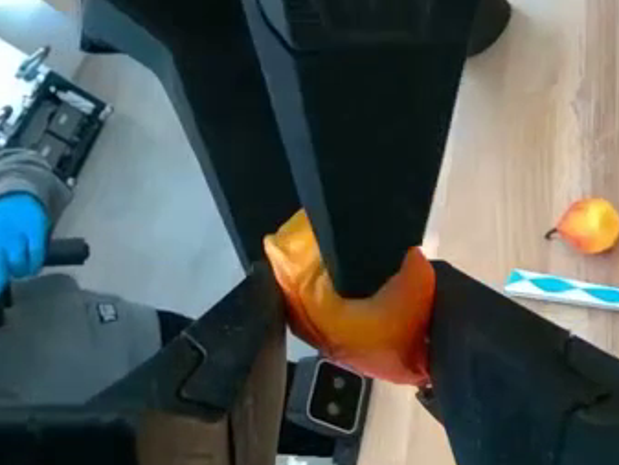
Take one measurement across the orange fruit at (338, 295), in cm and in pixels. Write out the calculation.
Actual size ≈ 2.6 cm
Edge pixels: (274, 275), (428, 323)
Apparent size = sqrt((428 - 274)^2 + (323 - 275)^2) = 161 px
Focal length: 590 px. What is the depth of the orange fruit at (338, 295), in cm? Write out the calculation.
Depth = focal length * actual size / apparent size = 590 * 2.6 / 161 = 9.5 cm
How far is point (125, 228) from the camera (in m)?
3.862
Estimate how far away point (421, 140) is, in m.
0.084
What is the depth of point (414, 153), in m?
0.084
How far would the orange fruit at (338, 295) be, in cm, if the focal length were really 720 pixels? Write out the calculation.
Depth = focal length * actual size / apparent size = 720 * 2.6 / 161 = 11.6 cm
